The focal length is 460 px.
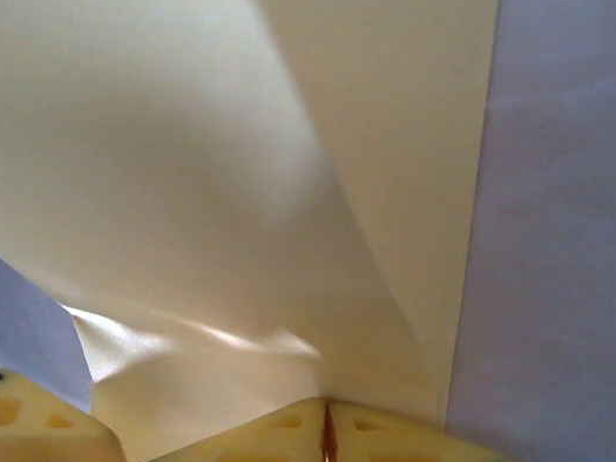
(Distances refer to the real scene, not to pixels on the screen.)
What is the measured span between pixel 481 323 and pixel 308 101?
4.3 cm

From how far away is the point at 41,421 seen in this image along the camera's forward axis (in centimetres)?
10.3

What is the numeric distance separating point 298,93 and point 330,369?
50 mm

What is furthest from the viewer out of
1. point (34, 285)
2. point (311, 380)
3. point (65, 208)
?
point (34, 285)

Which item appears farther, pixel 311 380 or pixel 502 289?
pixel 311 380

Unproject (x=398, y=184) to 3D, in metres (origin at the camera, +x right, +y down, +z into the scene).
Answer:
(0.013, -0.007, 0.068)

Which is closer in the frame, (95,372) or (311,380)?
(311,380)

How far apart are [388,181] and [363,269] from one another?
0.050ft

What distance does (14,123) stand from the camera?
0.369 feet

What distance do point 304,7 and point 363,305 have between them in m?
0.046

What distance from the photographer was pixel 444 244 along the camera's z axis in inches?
2.66

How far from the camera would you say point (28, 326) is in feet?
0.480

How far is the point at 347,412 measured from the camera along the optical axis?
3.18 inches

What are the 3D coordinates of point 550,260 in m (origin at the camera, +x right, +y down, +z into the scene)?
(0.033, 0.004, 0.061)

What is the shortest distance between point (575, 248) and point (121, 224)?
0.294ft

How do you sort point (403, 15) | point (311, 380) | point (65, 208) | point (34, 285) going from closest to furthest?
point (403, 15) → point (311, 380) → point (65, 208) → point (34, 285)

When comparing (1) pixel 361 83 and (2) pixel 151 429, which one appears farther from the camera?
(2) pixel 151 429

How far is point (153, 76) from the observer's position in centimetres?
8.3

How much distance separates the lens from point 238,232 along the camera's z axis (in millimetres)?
86

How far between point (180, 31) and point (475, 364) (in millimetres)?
71

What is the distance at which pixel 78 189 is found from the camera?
109 millimetres

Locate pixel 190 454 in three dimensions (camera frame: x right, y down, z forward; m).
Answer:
(-0.017, 0.033, 0.068)

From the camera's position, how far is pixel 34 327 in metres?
0.144
